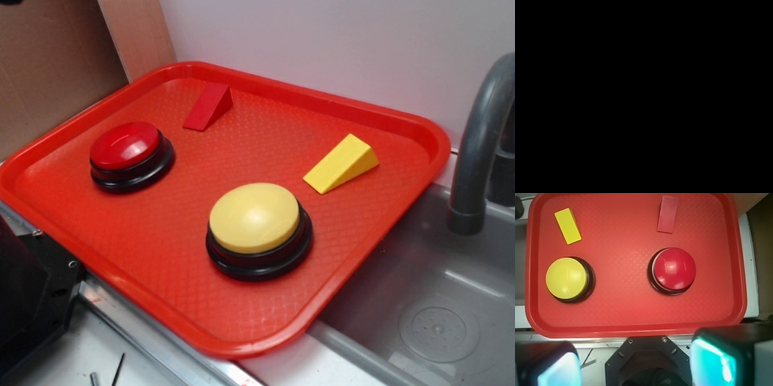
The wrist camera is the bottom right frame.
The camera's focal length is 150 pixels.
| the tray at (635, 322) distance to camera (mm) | 289 |
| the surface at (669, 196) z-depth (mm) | 308 |
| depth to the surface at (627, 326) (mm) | 285 |
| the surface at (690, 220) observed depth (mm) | 316 |
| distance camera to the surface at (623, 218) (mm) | 308 |
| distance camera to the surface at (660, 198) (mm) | 317 |
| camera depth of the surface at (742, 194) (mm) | 303 |
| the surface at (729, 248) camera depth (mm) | 315 |
